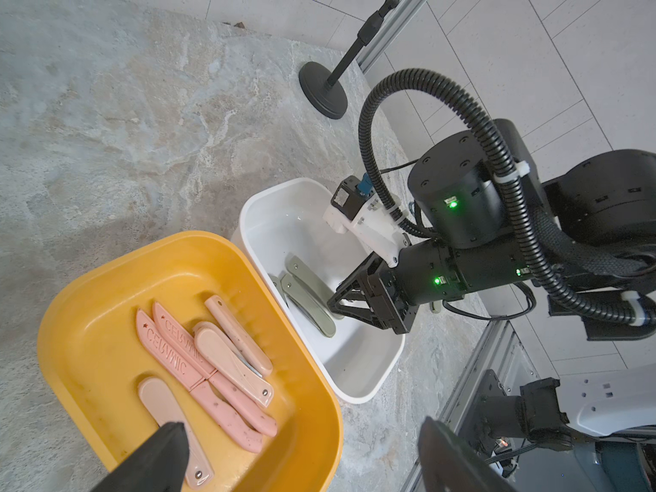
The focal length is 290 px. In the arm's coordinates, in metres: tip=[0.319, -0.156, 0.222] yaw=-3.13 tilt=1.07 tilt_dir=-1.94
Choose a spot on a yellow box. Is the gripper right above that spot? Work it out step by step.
Yellow box: at (96, 361)
Going straight down, the gripper lands at: (172, 425)
Offset right in the picture ≈ -0.068 m
Offset up in the picture ≈ 0.043 m
Picture right, in the arm's axes = (cos(yaw), sin(yaw)) = (cos(-3.13), sin(-3.13)) = (-1.000, -0.012)
Picture up, in the arm's axes = (-sin(yaw), cos(yaw)) = (0.012, -1.000)
Move = offset right * picture right + offset up * picture up = -0.068 * (-1.000, -0.012) + 0.043 * (0.012, -1.000) = (0.069, -0.042) m
Target = tip + move = (0.319, -0.156) + (0.069, -0.042) = (0.388, -0.198) m
Distance to move = sqrt(0.069^2 + (-0.042)^2) = 0.081 m
Lined up (within 0.02 m)? 0.081 >= 0.02, so no
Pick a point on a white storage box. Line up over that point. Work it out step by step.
White storage box: at (281, 228)
Going straight down, the gripper lands at: (172, 425)
Offset right in the picture ≈ 0.091 m
Offset up in the picture ≈ 0.221 m
Picture right, in the arm's axes = (cos(yaw), sin(yaw)) = (cos(-3.13), sin(-3.13)) = (-1.000, -0.012)
Picture up, in the arm's axes = (-sin(yaw), cos(yaw)) = (0.012, -1.000)
Move = offset right * picture right + offset up * picture up = 0.091 * (-1.000, -0.012) + 0.221 * (0.012, -1.000) = (-0.088, -0.222) m
Target = tip + move = (0.319, -0.156) + (-0.088, -0.222) = (0.231, -0.378) m
Distance to move = sqrt((-0.088)^2 + (-0.222)^2) = 0.239 m
Lined up already (within 0.02 m)? 0.239 >= 0.02, so no
